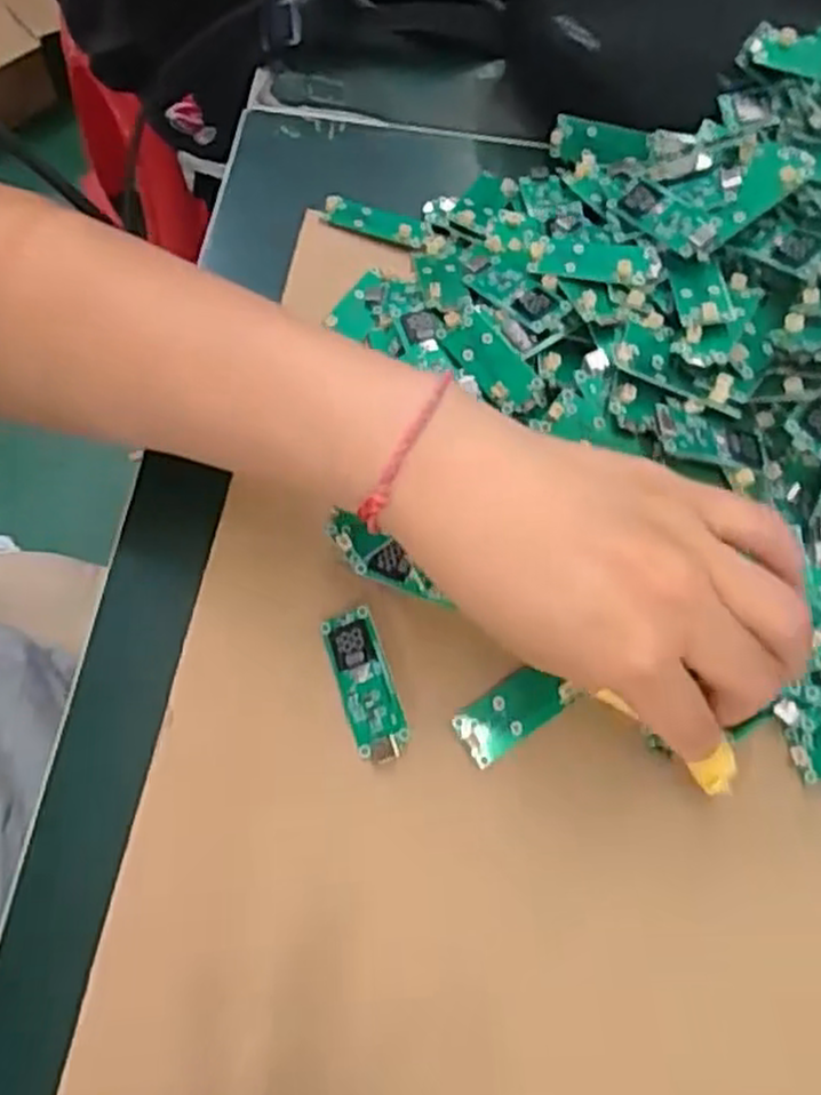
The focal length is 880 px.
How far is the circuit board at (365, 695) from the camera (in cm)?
29.9
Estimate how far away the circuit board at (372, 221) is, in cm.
40.1
